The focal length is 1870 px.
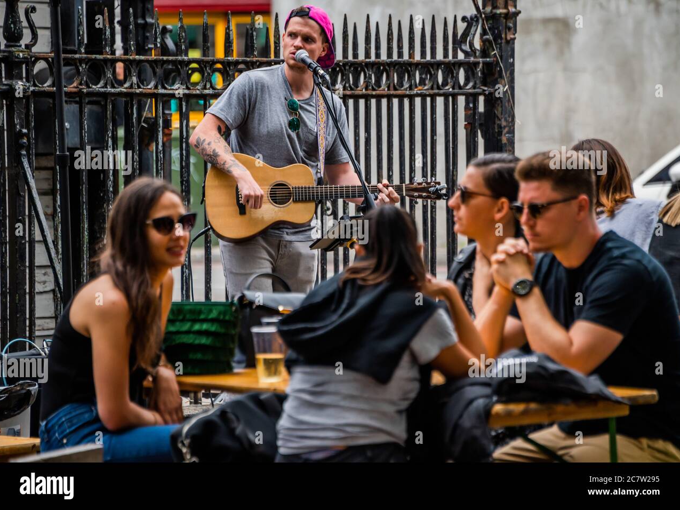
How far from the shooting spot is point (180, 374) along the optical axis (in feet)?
22.9

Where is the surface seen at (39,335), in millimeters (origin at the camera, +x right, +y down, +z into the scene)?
(-2392, 639, 14914)

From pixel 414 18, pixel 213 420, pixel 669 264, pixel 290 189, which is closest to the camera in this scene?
pixel 213 420

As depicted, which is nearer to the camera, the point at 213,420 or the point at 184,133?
the point at 213,420

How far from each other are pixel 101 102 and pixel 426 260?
10.8 feet

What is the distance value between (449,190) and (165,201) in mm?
7786

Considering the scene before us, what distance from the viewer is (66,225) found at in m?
9.85

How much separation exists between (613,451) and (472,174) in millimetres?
1695

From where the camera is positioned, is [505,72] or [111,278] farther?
[505,72]

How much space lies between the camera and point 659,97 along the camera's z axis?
96.2 ft

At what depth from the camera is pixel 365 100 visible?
45.0 ft

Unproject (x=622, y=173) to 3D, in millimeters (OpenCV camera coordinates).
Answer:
(1355, -392, 8977)

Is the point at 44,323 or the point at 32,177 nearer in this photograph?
the point at 32,177

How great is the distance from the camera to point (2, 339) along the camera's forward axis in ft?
39.0

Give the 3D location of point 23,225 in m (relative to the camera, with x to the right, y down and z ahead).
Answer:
(-2.02, -0.19, 11.96)

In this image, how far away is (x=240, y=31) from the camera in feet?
105

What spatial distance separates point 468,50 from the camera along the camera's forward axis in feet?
45.8

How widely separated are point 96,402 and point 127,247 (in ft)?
1.81

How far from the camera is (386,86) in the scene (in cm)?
1364

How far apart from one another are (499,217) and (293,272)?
3.46 meters

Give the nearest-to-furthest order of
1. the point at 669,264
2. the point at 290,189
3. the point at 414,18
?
the point at 669,264 < the point at 290,189 < the point at 414,18

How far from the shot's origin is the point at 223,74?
12953 millimetres

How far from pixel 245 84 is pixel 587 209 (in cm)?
421
